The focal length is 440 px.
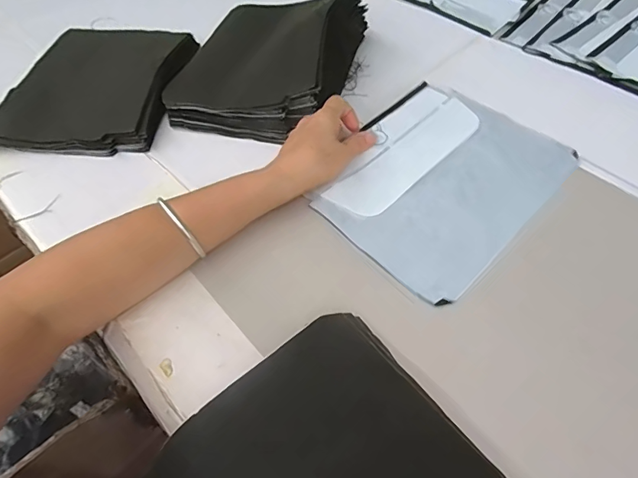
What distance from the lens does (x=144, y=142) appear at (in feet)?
1.665

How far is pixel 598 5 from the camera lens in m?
0.649

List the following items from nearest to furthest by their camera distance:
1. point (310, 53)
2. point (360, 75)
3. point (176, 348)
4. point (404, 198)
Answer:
point (176, 348), point (404, 198), point (310, 53), point (360, 75)

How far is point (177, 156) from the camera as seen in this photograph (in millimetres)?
516

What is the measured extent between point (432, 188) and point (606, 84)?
314 millimetres

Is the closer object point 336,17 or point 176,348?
point 176,348

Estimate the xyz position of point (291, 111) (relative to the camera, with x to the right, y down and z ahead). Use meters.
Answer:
(-0.031, -0.144, 0.493)

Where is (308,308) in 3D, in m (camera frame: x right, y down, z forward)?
(-0.008, 0.056, 0.353)

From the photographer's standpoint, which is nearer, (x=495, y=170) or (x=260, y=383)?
(x=260, y=383)

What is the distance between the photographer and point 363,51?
2.016 ft

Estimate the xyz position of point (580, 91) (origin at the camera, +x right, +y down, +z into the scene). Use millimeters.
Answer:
(327, -184, 545)

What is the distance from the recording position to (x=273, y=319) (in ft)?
1.153

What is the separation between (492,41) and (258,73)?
0.350 meters

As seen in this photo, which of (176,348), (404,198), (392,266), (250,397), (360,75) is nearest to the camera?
(250,397)

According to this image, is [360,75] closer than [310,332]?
No

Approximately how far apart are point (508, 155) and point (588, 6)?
0.381 meters

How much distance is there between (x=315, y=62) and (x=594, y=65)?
0.375 meters

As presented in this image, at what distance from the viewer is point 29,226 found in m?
0.462

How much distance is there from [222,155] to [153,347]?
0.257 m

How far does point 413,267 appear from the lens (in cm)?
38.4

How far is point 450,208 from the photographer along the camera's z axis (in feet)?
1.390

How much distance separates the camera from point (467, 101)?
512mm

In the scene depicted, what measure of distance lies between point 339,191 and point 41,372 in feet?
0.938
